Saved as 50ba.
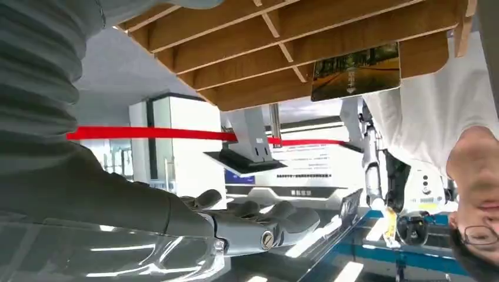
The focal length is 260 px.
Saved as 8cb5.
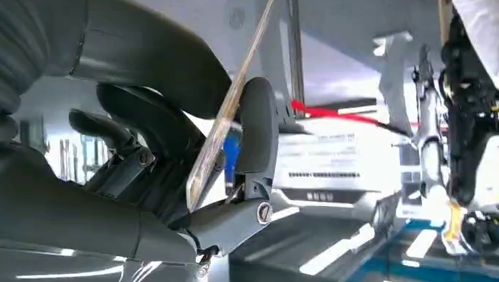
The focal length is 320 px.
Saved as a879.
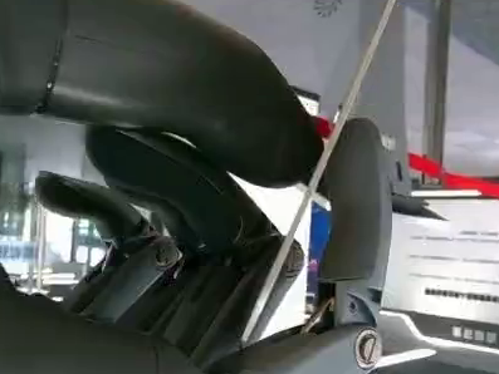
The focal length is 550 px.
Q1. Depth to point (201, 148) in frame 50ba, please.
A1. Approximately 12.4 feet.

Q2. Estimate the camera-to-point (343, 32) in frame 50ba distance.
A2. Approximately 0.6 feet.

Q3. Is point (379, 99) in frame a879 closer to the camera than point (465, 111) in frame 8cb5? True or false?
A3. True.

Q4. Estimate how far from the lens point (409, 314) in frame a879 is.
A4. Approximately 26.9 feet.

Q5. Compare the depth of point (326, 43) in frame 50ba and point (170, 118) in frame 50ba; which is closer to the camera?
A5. Point (326, 43) in frame 50ba.

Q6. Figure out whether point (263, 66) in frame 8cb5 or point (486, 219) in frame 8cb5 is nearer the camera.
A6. Point (263, 66) in frame 8cb5.

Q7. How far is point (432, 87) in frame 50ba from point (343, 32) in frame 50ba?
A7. Approximately 2.3 feet.

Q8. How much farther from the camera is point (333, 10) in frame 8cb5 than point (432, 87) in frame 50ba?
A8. 6.0 feet.

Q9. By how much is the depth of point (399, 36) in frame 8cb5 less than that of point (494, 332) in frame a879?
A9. 12.8 feet.

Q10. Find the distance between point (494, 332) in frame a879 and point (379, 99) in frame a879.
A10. Approximately 22.7 feet.

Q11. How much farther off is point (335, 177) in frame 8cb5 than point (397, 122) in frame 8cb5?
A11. Approximately 15.1 feet.

